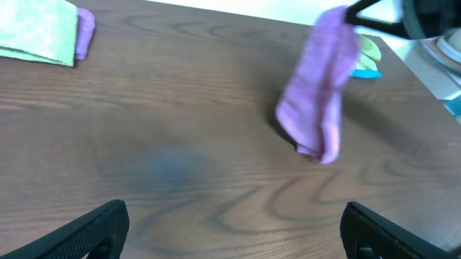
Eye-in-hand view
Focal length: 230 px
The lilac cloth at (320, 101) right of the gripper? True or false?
True.
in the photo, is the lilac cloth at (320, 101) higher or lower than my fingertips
Higher.
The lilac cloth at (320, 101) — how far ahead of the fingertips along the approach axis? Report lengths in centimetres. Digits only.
27.4
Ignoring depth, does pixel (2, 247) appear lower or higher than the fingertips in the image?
Lower.
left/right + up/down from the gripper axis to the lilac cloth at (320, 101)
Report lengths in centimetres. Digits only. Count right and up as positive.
13.7, -4.8
